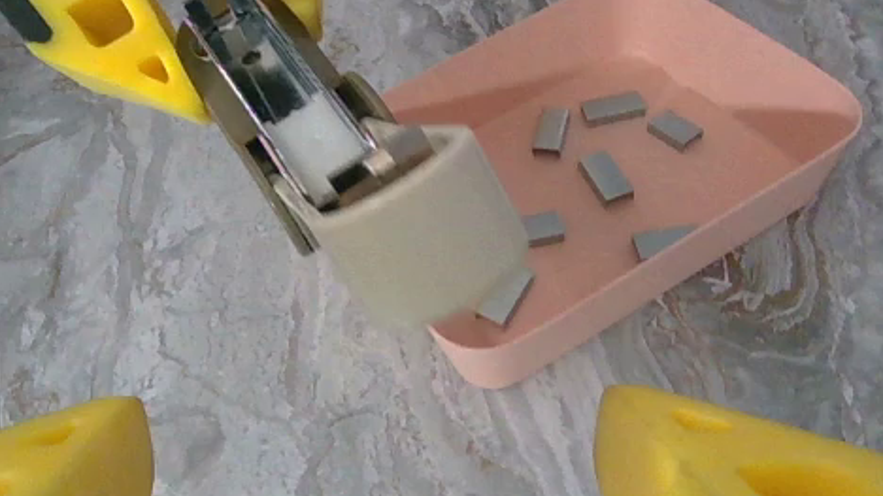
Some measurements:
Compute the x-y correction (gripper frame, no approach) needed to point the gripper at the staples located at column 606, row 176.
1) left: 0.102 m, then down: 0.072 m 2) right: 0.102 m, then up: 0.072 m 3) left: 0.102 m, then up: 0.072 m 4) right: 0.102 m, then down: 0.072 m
4
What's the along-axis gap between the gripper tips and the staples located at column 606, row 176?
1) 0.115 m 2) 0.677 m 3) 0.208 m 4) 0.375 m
3
